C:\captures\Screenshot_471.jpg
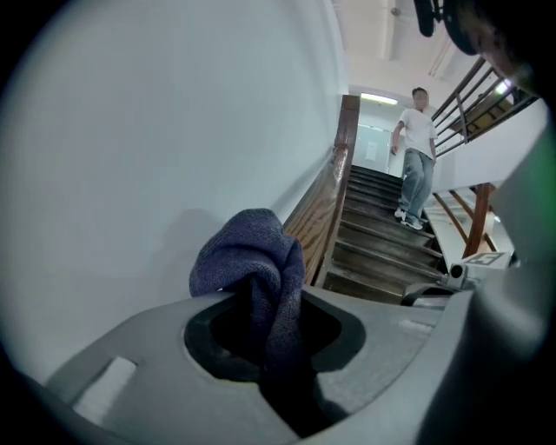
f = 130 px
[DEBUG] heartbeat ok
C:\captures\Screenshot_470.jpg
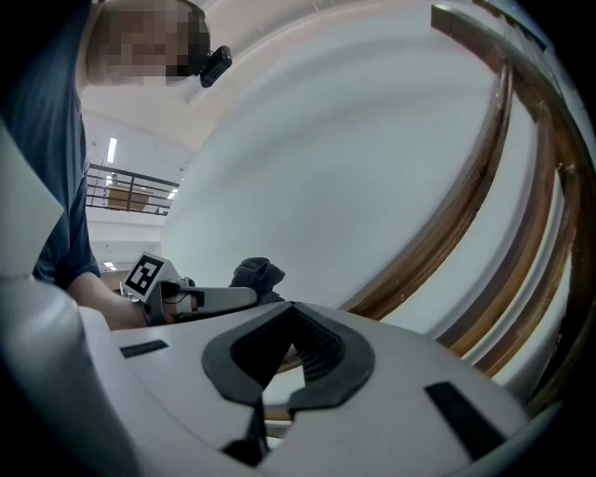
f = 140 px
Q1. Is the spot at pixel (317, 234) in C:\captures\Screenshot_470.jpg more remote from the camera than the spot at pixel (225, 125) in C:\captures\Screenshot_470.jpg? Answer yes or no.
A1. No

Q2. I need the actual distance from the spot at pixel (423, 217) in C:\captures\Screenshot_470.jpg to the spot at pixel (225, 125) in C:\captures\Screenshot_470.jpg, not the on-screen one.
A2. 2.8 feet or so.

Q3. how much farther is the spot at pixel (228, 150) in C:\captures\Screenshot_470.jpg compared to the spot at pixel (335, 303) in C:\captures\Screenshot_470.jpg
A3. Estimated 0.6 feet.

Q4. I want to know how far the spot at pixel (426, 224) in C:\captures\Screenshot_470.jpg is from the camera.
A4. Close to 0.7 feet.

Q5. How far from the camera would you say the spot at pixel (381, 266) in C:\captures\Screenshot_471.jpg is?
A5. Estimated at 3.1 feet.

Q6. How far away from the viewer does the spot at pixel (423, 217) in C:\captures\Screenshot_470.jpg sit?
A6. That's 0.8 feet.

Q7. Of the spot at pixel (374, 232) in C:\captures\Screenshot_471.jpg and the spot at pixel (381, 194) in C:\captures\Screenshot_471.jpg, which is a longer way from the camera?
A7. Looks like the spot at pixel (381, 194) in C:\captures\Screenshot_471.jpg.

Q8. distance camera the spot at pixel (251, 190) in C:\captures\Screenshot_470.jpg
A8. The spot at pixel (251, 190) in C:\captures\Screenshot_470.jpg sits about 1.4 feet away.

